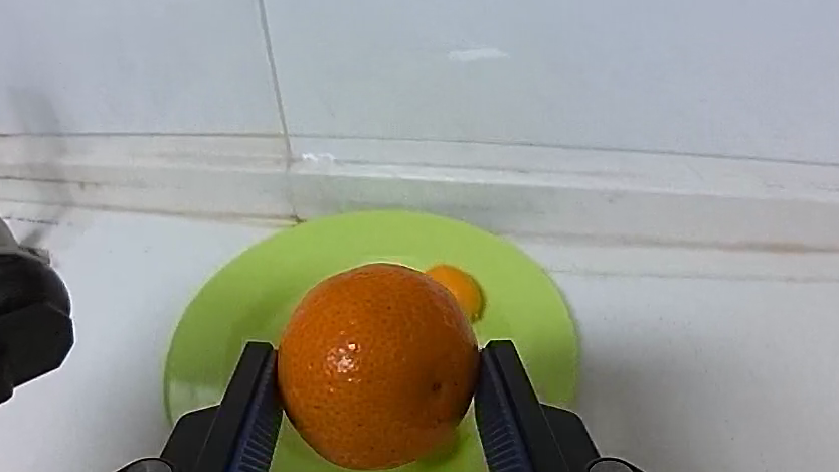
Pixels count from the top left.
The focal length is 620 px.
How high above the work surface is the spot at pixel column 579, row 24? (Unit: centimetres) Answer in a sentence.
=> It's 14.5 centimeters up.
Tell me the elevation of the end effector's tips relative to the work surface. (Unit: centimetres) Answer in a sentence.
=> The tips are 16.6 centimeters up.
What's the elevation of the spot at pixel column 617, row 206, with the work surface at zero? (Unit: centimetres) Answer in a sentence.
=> It's 3.0 centimeters up.
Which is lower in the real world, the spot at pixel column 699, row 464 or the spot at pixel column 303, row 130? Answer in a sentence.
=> The spot at pixel column 699, row 464 is lower.
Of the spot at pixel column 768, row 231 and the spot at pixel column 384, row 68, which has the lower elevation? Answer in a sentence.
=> The spot at pixel column 768, row 231 is lower.
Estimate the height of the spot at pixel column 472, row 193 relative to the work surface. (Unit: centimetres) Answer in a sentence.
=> It's 3.3 centimeters up.
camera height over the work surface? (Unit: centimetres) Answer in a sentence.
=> It's 27.3 centimeters up.
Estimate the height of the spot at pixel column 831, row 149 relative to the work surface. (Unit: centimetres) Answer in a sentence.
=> It's 7.5 centimeters up.
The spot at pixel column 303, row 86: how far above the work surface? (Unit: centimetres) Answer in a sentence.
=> It's 9.9 centimeters up.
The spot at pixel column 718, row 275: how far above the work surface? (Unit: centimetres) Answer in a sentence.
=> Its height is 0.0 centimeters.
